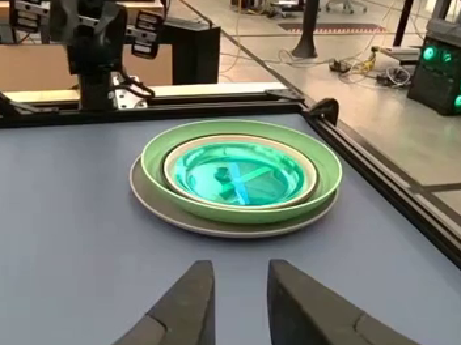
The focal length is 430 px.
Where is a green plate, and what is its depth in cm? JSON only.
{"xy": [187, 132], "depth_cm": 61.8}
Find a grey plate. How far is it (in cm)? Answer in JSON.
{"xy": [161, 207], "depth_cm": 48.1}
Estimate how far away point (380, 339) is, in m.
0.067
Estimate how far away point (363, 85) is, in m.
4.051
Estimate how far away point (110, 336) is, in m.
0.351
